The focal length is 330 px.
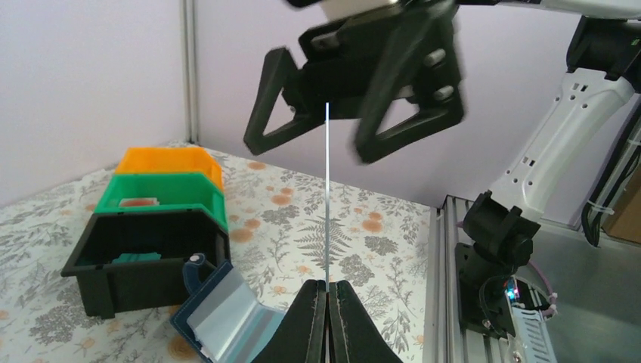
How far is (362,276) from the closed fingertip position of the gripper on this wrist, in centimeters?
43.9

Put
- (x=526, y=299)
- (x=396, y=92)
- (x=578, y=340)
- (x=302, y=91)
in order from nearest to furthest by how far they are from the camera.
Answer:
(x=396, y=92), (x=302, y=91), (x=578, y=340), (x=526, y=299)

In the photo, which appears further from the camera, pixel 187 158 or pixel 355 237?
pixel 187 158

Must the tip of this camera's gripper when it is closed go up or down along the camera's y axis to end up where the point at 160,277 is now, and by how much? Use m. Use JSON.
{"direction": "down", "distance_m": 0.080}

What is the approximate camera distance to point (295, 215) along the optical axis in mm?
644

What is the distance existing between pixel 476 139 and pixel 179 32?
0.766 meters

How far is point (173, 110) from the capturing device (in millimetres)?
875

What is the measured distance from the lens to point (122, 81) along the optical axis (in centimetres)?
70.4

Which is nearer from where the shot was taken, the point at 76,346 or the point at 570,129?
the point at 76,346

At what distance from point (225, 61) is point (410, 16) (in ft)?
2.556

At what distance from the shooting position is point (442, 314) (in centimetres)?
46.7

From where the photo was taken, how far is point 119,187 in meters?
0.535

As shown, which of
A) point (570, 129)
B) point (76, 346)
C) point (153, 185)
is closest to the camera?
point (76, 346)

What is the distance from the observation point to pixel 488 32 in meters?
0.649

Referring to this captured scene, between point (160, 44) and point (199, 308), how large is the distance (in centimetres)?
67.8

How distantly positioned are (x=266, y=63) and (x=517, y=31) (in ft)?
2.029

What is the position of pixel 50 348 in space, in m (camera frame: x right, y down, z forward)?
(-0.293, 0.181, 0.349)

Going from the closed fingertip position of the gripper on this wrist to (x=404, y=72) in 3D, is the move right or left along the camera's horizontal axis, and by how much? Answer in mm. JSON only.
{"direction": "right", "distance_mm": 38}

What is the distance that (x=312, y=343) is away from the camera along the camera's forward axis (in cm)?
6.3

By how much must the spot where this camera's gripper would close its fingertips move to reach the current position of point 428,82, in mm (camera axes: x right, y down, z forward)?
(55, -87, 79)

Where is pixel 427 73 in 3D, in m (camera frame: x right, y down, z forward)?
(0.056, -0.056, 0.171)

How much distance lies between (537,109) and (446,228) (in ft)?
1.025

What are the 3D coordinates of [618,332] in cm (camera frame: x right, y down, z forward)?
(43.3, 22.1, 47.4)

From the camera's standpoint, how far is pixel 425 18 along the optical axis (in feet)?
0.509

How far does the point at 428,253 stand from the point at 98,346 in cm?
49.8

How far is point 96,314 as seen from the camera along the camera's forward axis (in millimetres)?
387
